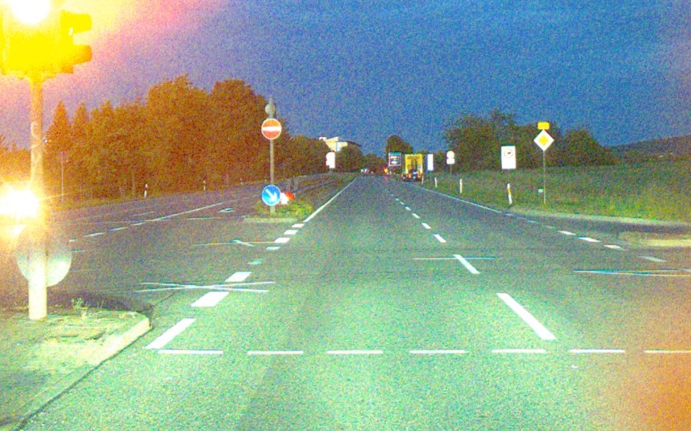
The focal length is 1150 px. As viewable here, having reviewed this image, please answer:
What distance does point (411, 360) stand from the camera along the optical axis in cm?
940

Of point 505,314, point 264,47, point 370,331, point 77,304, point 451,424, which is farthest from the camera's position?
point 264,47

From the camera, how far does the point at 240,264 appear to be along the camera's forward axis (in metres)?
19.1

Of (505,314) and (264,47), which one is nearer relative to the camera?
(505,314)

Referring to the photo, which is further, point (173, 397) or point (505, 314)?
point (505, 314)

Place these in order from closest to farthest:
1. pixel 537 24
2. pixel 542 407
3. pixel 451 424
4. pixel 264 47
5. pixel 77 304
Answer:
pixel 451 424 → pixel 542 407 → pixel 77 304 → pixel 264 47 → pixel 537 24

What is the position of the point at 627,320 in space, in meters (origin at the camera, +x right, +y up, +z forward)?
(2.94, -1.04, 11.94)

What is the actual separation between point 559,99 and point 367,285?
31.3m

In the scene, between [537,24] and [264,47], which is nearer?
[264,47]

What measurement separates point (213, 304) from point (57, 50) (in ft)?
12.7

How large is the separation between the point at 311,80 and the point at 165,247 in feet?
39.4

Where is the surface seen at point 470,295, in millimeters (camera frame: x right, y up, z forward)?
(1546, -948, 14210)

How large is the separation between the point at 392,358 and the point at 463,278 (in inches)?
287

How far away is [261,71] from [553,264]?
57.8ft

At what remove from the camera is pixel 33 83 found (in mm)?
10583

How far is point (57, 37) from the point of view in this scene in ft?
35.0

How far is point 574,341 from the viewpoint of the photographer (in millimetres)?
10394

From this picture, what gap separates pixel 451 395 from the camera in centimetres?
794

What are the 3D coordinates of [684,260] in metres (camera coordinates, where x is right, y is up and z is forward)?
(6.03, -0.77, 20.31)

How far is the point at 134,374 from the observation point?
344 inches

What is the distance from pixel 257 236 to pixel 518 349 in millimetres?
17457

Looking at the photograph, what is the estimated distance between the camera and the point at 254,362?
30.4ft

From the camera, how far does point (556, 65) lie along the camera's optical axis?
1784 inches
